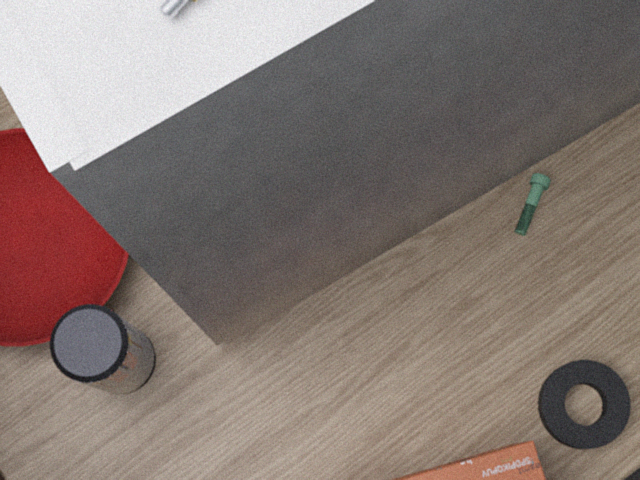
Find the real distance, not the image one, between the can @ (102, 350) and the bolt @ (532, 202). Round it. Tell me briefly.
Estimated: 36 cm.
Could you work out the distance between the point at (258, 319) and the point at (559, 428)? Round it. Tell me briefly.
24 cm
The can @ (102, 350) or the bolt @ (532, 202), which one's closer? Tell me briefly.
the can
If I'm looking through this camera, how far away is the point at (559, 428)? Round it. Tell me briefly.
That's 91 cm.
